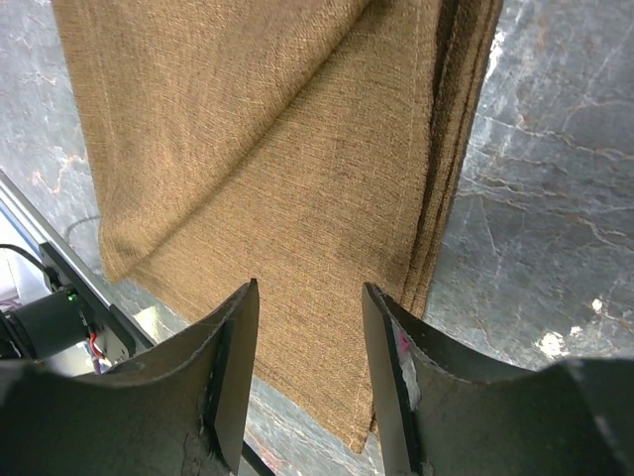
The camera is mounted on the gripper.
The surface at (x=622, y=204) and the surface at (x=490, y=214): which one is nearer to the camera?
The surface at (x=622, y=204).
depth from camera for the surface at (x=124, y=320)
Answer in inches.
15.4 inches.
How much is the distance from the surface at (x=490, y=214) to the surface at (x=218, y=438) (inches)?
4.0 inches.
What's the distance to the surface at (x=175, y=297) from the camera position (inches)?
11.0 inches.
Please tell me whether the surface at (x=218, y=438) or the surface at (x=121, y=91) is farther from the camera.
The surface at (x=121, y=91).
